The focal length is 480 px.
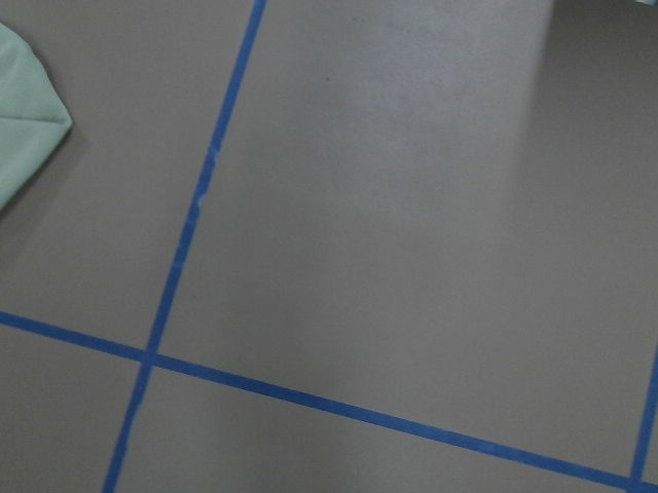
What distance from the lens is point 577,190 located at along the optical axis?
0.397m

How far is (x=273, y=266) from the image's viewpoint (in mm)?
392

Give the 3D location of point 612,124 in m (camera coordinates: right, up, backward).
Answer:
(0.239, 0.102, -0.402)

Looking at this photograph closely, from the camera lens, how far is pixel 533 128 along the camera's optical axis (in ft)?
1.318

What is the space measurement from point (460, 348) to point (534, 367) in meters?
0.061

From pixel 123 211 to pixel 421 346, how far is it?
0.885 ft

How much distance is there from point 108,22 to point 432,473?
46.7 centimetres

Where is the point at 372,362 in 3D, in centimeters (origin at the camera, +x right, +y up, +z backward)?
(3.4, -9.5, -38.4)

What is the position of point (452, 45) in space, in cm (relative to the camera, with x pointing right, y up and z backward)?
(10.5, 17.2, -40.9)

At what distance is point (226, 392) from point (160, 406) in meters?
0.054

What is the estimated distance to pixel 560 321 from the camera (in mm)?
387

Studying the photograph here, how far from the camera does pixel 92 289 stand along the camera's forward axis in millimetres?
390

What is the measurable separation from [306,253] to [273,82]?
149 millimetres

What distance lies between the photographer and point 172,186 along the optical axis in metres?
0.399

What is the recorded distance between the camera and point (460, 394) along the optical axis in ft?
1.252

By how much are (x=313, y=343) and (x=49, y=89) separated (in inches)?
12.22

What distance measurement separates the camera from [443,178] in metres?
0.398

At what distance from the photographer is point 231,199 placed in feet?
1.303
